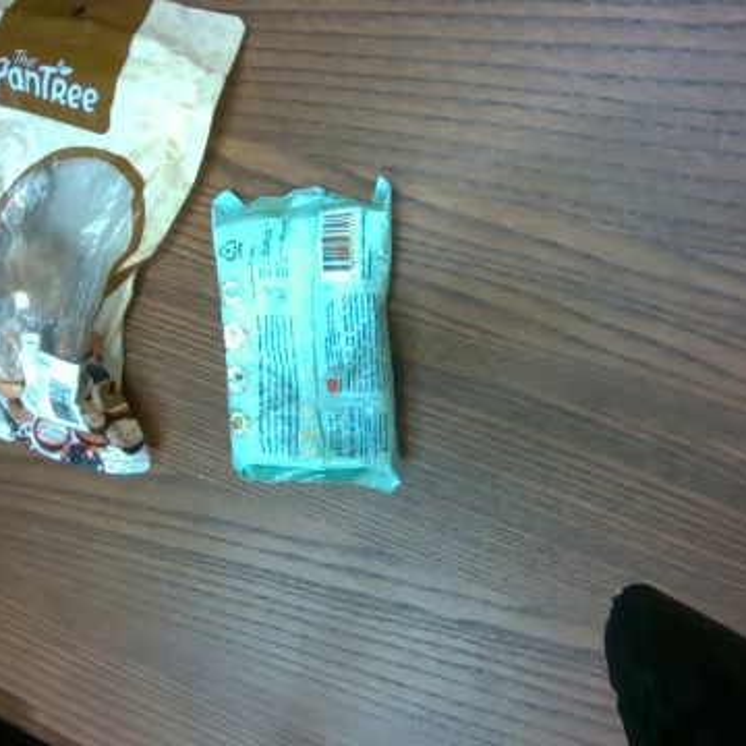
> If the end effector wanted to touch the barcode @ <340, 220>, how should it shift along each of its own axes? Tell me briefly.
2.1 centimetres right, 1.4 centimetres up and 19.7 centimetres forward, gripper frame.
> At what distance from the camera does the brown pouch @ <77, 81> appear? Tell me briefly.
Close to 28.7 centimetres.
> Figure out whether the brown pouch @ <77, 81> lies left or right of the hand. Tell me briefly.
Easy: left.
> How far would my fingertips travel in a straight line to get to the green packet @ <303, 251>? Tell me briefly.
19.6 centimetres in a straight line.
